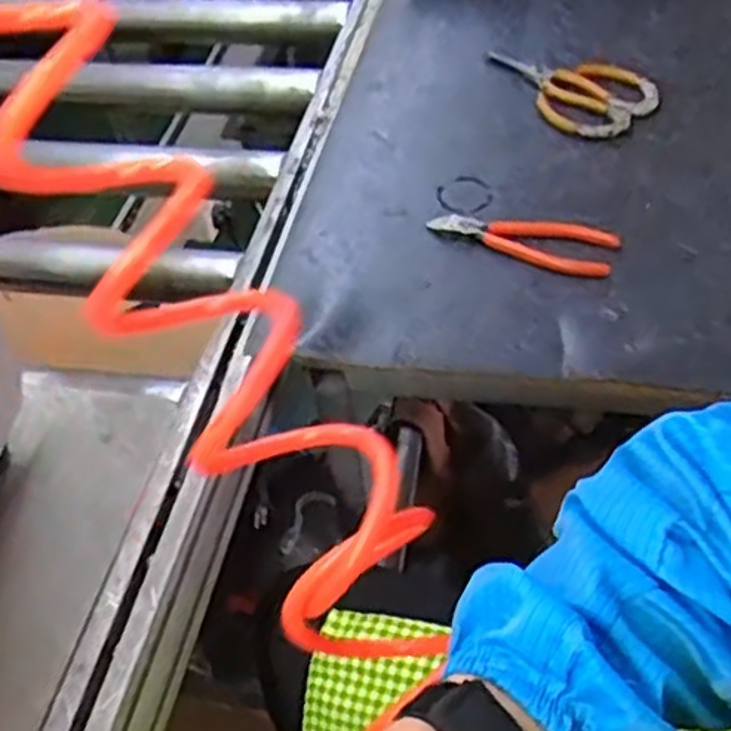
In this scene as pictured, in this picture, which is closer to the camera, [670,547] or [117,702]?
[670,547]

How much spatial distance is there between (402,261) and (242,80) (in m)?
0.379

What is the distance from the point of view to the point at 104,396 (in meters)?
0.696

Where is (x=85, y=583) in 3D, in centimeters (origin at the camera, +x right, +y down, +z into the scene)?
(-17.8, 13.9, 57.6)

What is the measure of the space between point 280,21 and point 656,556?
2.982 feet

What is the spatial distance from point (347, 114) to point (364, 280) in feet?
0.773

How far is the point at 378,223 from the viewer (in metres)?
0.777

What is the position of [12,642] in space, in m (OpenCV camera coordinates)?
(-0.213, 0.168, 0.548)

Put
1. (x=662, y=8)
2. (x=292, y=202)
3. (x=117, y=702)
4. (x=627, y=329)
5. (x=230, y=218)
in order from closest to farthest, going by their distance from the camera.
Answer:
(x=117, y=702)
(x=627, y=329)
(x=292, y=202)
(x=662, y=8)
(x=230, y=218)

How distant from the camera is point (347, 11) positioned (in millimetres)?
1074

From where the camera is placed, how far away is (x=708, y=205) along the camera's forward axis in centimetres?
75.0

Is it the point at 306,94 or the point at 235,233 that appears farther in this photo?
the point at 235,233

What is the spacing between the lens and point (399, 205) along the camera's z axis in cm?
78.7

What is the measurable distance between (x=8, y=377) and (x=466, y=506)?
748 millimetres

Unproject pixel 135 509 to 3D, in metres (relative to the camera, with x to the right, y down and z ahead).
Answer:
(-0.155, 0.098, 0.614)

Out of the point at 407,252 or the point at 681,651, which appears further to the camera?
the point at 407,252

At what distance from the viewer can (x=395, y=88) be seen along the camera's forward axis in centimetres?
90.4

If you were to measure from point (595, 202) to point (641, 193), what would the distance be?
0.137ft

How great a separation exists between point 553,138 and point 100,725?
0.622 metres

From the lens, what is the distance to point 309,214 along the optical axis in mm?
786

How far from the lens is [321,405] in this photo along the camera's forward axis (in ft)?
2.372

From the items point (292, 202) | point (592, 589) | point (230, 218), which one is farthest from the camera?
point (230, 218)

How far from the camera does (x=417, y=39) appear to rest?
0.990 m
